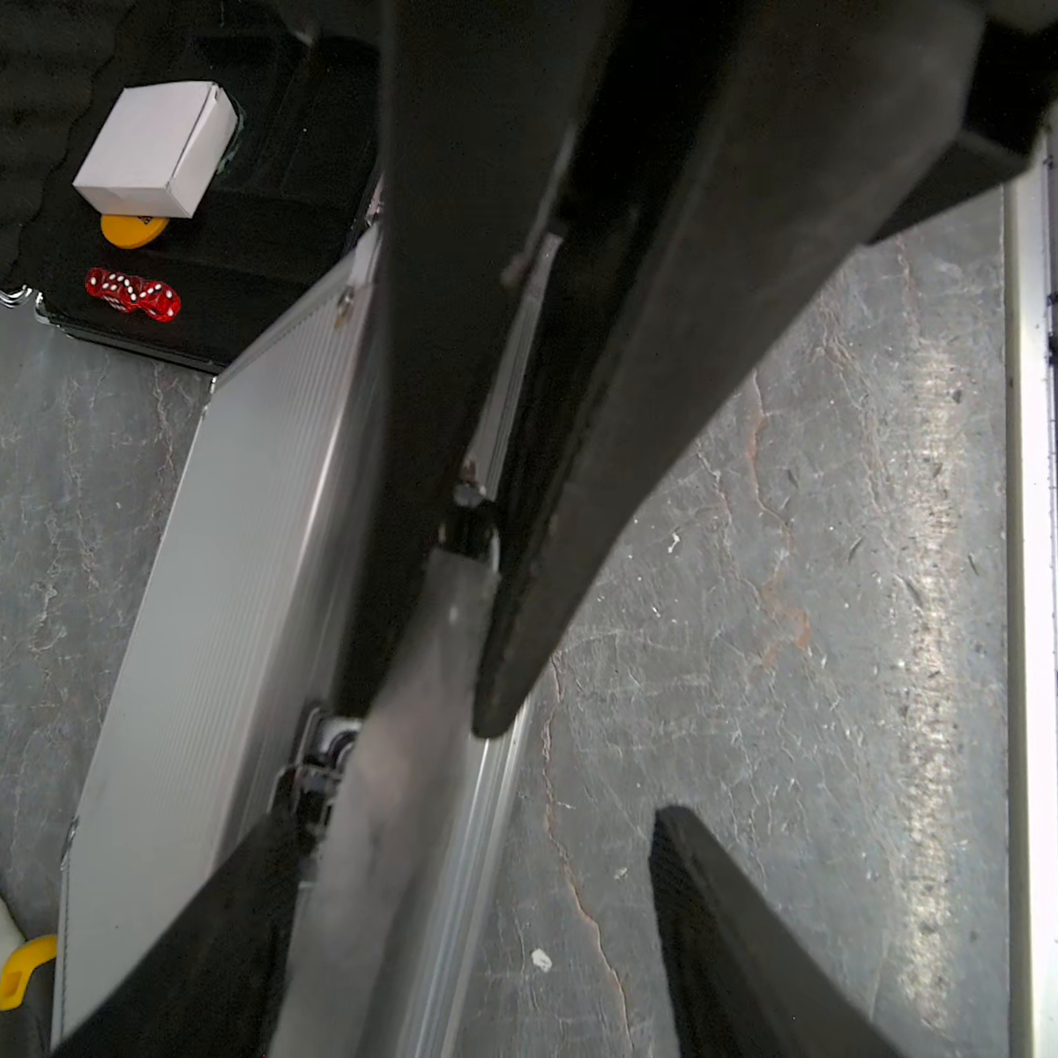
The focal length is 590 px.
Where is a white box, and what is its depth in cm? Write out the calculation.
Position in the image: (149, 167)
Edges: (124, 214), (194, 81)
Size in the image = sqrt((194 - 124)**2 + (214 - 81)**2) = 150 px
Real size ~ 8.2 cm
Distance = focal length * real size / size in the image = 590 * 8.2 / 150 = 32.3 cm
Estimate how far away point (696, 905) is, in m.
0.070
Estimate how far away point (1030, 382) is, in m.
0.225
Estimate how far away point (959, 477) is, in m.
0.224
